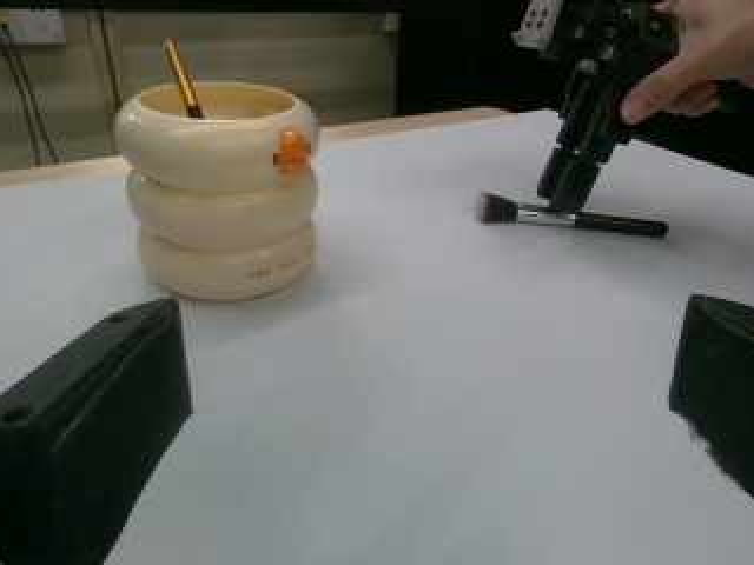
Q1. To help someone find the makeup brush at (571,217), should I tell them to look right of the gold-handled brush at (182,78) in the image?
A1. yes

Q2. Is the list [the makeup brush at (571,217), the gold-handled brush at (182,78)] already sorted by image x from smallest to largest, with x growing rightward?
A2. no

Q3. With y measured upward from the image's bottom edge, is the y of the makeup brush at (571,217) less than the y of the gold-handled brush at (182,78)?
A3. yes

